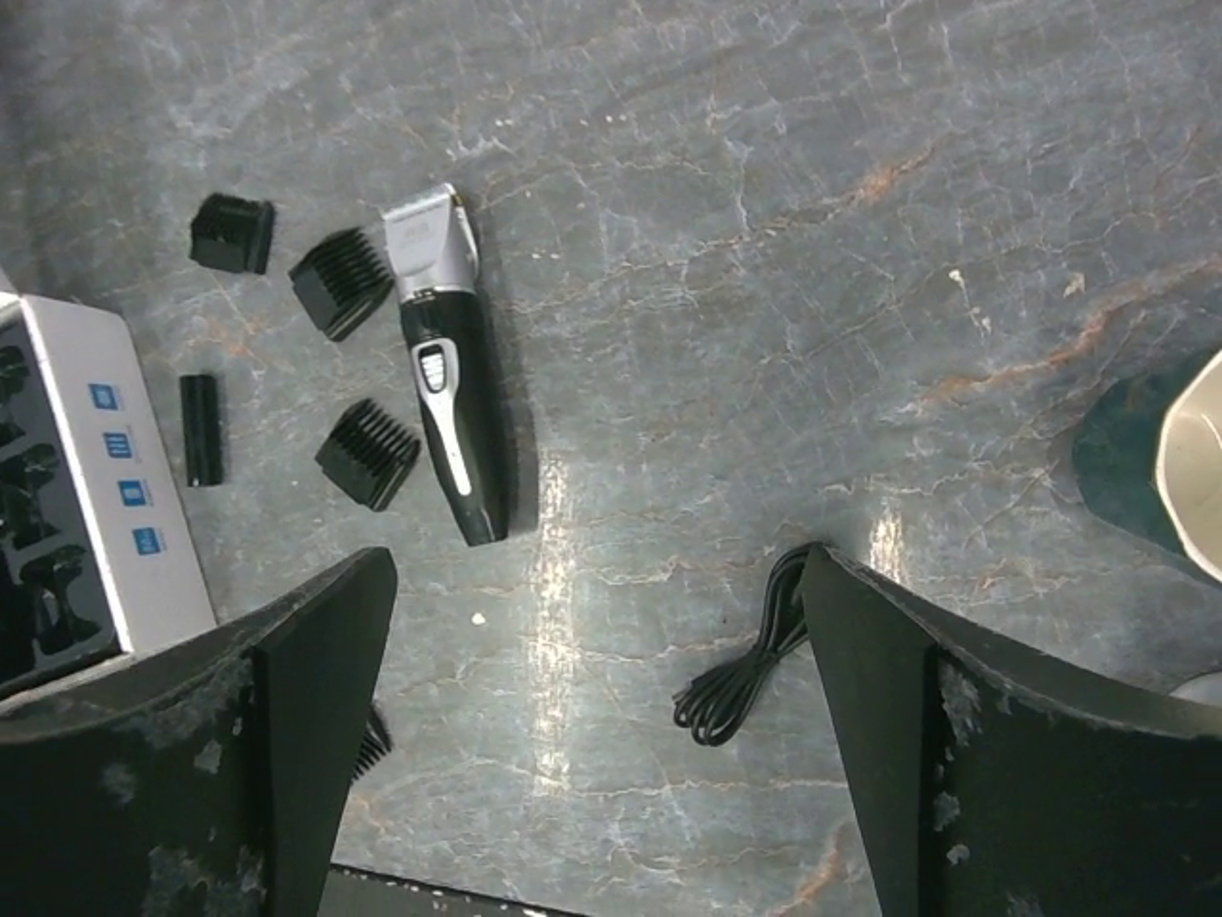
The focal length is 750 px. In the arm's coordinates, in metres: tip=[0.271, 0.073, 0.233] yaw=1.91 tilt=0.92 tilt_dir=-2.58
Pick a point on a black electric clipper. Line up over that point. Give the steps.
Black electric clipper: at (430, 239)
Going straight down, the gripper lands at: (734, 512)
Gap right in the image ~ -0.143 m
Gap up in the image ~ 0.135 m
Image right, in the arm's axes = (cos(yaw), sin(yaw)) = (cos(1.91), sin(1.91)) = (-0.333, 0.943)
Image up, in the arm's axes = (-sin(yaw), cos(yaw)) = (-0.943, -0.333)
Move = gap right * image right + gap up * image up = -0.143 * (-0.333, 0.943) + 0.135 * (-0.943, -0.333) = (-0.080, -0.180) m
Goal = tip + move = (0.271, 0.073) + (-0.080, -0.180) = (0.191, -0.107) m
Distance to move = sqrt((-0.080)**2 + (-0.180)**2) = 0.197 m
Lined up to begin with (within 0.02 m)? 0.197 >= 0.02, so no
